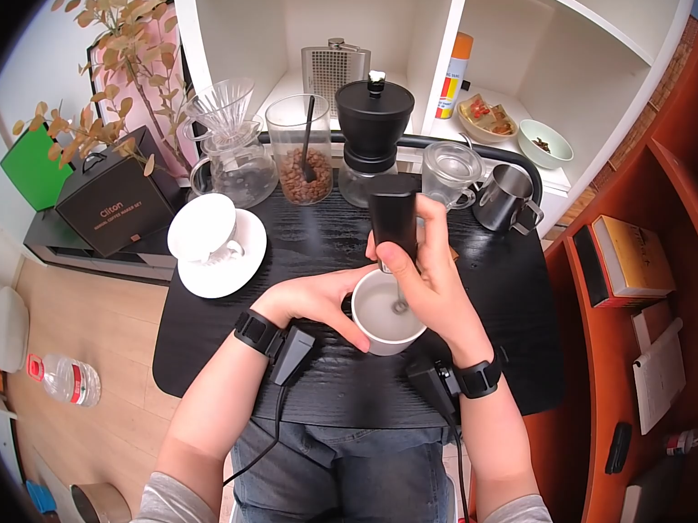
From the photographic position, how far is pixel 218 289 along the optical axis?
34.8cm

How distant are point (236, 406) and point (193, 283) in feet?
0.61

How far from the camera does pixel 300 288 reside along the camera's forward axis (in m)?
0.29

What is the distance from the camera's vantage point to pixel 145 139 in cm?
60.2

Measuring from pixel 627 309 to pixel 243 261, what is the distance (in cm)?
77.9

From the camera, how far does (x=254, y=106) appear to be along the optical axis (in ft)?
1.68

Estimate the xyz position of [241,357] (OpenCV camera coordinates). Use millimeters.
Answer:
(-113, 98, 264)

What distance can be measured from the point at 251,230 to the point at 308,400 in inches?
9.50

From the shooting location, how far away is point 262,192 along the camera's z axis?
1.451 ft

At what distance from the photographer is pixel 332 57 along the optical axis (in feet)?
1.27

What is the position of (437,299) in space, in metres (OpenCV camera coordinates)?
(0.069, 0.030, 0.212)

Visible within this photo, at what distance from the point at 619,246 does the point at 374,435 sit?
586 mm

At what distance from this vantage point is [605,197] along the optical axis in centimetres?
37.0

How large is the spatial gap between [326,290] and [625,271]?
0.54 m

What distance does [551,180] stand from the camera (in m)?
0.45

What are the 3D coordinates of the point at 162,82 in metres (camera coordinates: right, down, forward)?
(-0.481, -0.437, 0.468)

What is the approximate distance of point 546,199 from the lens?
0.48m

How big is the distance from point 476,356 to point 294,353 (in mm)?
182
